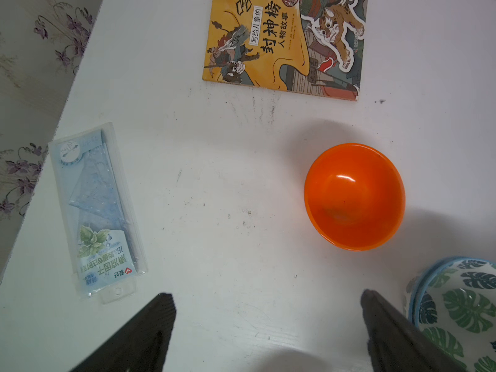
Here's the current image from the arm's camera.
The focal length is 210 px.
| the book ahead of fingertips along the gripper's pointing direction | 0.299 metres. |
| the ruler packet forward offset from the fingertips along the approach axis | 0.169 metres. |
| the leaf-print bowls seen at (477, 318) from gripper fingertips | 0.293 metres. |
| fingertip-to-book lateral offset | Right by 0.022 metres. |
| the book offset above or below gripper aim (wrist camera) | Up by 0.119 metres. |
